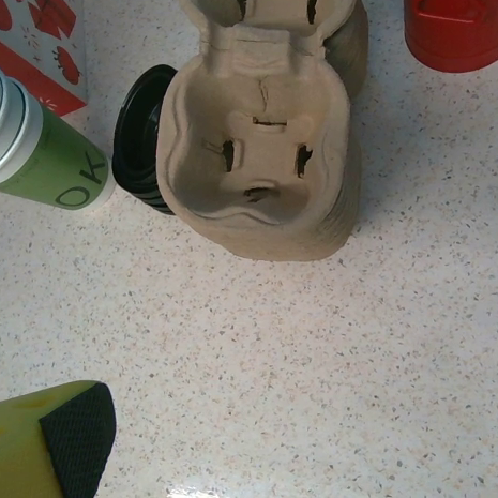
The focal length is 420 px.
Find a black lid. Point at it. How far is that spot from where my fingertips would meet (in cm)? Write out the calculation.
Where the fingertips would meet: at (315, 401), depth ≈ 9.3 cm
Black lid: at (134, 171), depth ≈ 32.6 cm
Ahead = object depth - fingertip depth = 32.6 - 9.3 = 23.3 cm
Right of the fingertips ≈ -13.8 cm
Down from the fingertips ≈ -9.2 cm
Straight-line distance = √(ahead² + right² + down²) = √(23.3² + (-13.8)² + (-9.2)²) = 28.6 cm
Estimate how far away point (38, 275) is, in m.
0.402
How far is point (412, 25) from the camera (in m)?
0.304
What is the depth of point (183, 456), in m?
0.319
